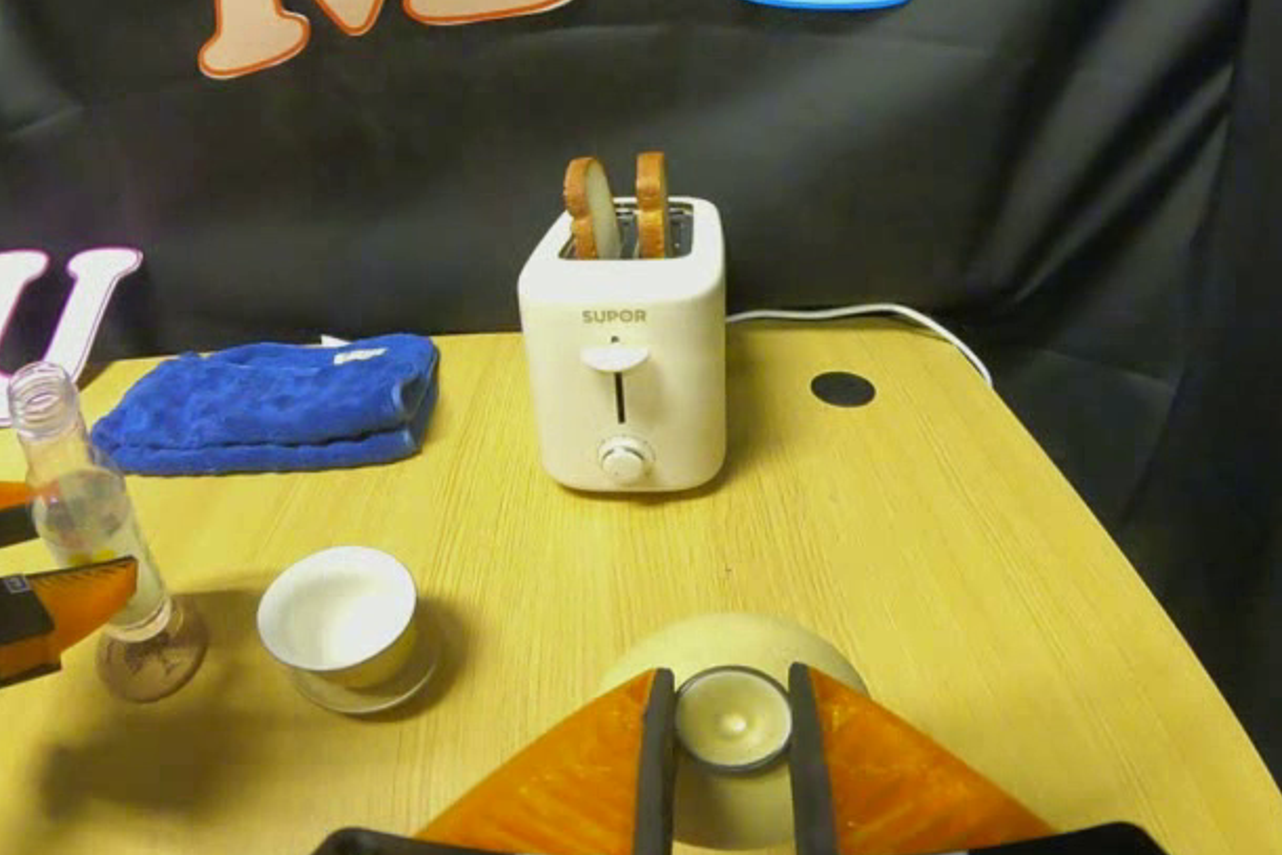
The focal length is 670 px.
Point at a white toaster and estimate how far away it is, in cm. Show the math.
Pixel: (614, 311)
Edges: (524, 346), (724, 343)
Apparent size = sqrt((724 - 524)^2 + (346 - 343)^2) = 200 px
Actual size ≈ 12.2 cm
Distance from the camera = focal length * actual size / apparent size = 670 * 12.2 / 200 = 40.9 cm
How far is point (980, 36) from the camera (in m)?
0.495
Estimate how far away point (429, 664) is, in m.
0.311
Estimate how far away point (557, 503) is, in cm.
45.4
